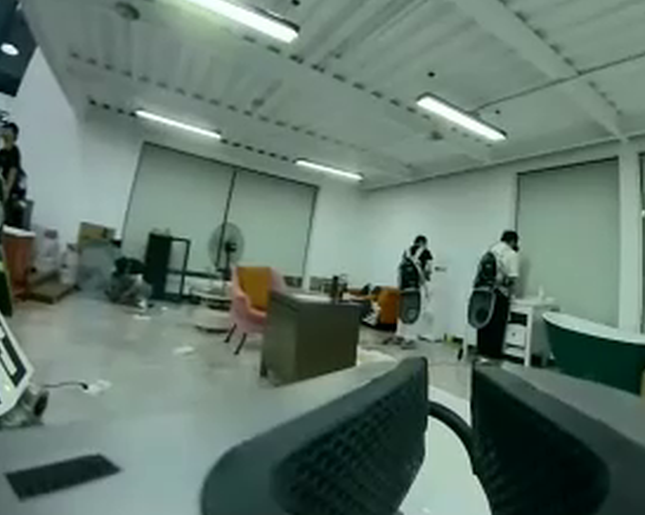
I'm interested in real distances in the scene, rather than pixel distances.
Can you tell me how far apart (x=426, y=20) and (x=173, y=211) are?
486.0cm

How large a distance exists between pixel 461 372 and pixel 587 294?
1.759 m

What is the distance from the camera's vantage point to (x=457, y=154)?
508.3cm

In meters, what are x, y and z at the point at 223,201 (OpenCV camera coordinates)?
(-1.631, -0.863, 6.013)

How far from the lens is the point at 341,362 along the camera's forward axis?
9.060 feet

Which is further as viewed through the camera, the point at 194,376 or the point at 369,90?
the point at 369,90

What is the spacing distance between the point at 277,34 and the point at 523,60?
2062 mm

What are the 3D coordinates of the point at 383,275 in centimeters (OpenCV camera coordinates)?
(107.5, 33.3, 644.1)

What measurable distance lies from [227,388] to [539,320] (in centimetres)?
327.4

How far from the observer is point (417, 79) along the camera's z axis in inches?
125.12

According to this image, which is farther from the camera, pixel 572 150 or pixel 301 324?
pixel 572 150

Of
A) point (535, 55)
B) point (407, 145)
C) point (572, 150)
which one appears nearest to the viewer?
point (535, 55)

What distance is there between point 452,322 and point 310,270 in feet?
7.992

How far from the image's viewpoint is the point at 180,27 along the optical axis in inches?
115.85

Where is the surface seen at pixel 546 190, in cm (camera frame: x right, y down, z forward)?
(293.8, -82.6, 403.7)

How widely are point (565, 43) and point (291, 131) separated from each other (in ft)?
13.306

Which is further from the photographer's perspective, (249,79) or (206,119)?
(206,119)

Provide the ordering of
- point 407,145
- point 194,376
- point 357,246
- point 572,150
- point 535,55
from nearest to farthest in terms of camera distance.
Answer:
point 535,55 → point 194,376 → point 572,150 → point 407,145 → point 357,246

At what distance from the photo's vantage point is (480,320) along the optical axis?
12.432ft

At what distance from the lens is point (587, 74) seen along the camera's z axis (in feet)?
6.791

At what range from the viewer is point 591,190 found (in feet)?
11.280

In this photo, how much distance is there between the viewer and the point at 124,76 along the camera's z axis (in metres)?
4.352

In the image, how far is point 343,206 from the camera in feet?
20.396
